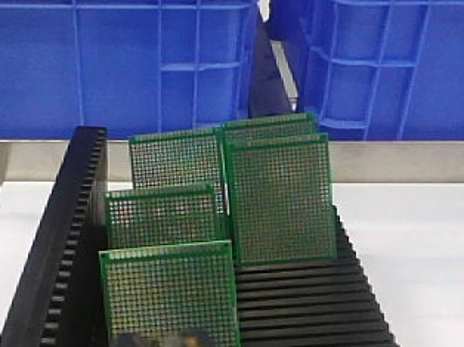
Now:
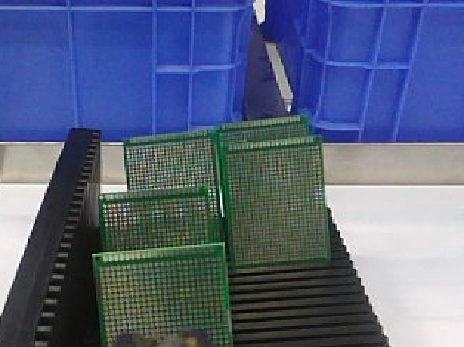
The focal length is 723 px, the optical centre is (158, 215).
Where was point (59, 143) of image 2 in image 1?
[65, 141]
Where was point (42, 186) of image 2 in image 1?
[48, 184]
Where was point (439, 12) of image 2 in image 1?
[445, 10]
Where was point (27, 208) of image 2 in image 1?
[33, 206]
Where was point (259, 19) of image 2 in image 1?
[264, 17]
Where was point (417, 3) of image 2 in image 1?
[423, 1]
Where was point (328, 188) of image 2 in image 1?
[334, 186]
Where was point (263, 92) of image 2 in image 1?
[268, 90]
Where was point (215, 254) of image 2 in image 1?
[221, 252]
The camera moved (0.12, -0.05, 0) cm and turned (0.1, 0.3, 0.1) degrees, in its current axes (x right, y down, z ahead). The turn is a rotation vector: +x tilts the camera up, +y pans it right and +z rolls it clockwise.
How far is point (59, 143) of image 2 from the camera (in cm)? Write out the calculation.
Match in image 1: (65, 141)
Lens distortion: small
Corrected for the turn = (65, 141) rotated by (-0.1, -0.3, -0.1) degrees = (61, 142)
Disparity in x = 61 - 59 = 2 px, too small to triangulate
Estimated depth ~ 60.3 cm
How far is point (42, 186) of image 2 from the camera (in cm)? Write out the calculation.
Match in image 1: (48, 184)
Lens distortion: small
Corrected for the turn = (48, 184) rotated by (-0.1, -0.3, -0.1) degrees = (44, 185)
Disparity in x = 44 - 42 = 2 px, too small to triangulate
Estimated depth ~ 61.1 cm
